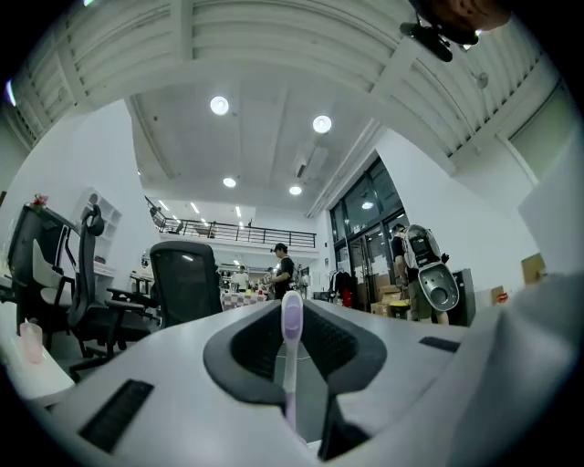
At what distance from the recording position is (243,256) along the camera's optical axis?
665.6 centimetres

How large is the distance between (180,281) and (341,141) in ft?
20.179

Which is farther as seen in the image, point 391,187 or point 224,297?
point 391,187

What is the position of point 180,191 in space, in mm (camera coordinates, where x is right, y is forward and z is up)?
(-6418, 6507, 2446)

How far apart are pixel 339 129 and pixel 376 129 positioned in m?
1.309

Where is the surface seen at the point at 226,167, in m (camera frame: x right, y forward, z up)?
(-3.006, 5.707, 3.073)

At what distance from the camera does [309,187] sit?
7.026m

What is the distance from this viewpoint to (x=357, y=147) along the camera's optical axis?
4.113m

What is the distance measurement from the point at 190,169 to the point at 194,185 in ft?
3.723

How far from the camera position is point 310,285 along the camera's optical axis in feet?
21.782

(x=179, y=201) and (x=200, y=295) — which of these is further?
(x=179, y=201)

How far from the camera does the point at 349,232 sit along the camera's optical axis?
5.379 m

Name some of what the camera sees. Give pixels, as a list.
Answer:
- toothbrush (292,334)

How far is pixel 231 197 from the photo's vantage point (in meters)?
7.392

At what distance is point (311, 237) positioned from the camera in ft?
25.271

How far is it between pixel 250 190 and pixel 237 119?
11.942 feet

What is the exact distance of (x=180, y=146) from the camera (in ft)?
14.067

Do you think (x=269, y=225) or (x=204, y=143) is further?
(x=269, y=225)
